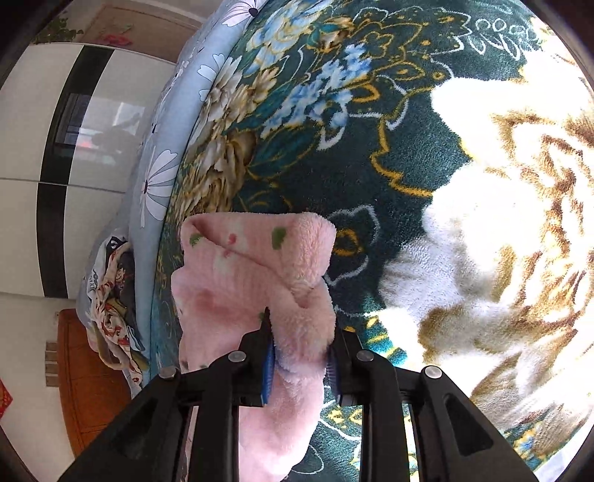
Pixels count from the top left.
How far does the camera sit from the point at x=294, y=377 in inches? A rough figure will do. 4 in
If I drew a straight line from the point at x=456, y=246 to the point at x=143, y=394, how long would it be in inches? A rough figure will do. 6 in
Tell me the distance from the camera to the point at x=456, y=246. [inches] A rough figure will do. 4 in
The point at x=160, y=114 or the point at x=228, y=192, farther from camera? the point at x=160, y=114
Estimate the depth separation of the point at x=482, y=244 relative to the point at x=143, y=394. [inches] A rough figure will do. 1 in
Depth of the point at x=364, y=227 from the viewer in inches? A rough figure will do. 5 in
